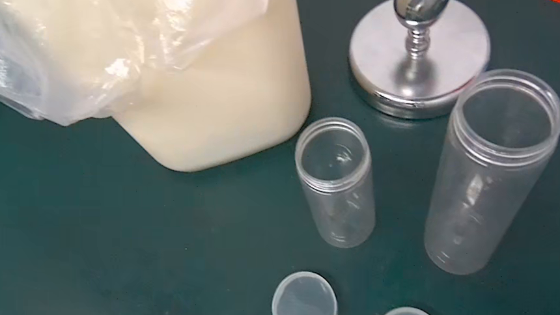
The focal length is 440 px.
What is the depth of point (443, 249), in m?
0.35
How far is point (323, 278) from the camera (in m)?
0.39
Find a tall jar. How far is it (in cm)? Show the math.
Position in the image: (521, 129)
Opposite edges: (443, 149), (528, 192)
Apparent span = √((528 − 443)² + (192 − 149)²) = 95 px
Actual span ≈ 5.6 cm
Depth = focal length × actual span / apparent span = 440 × 5.6 / 95 = 25.9 cm
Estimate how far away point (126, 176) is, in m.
0.48
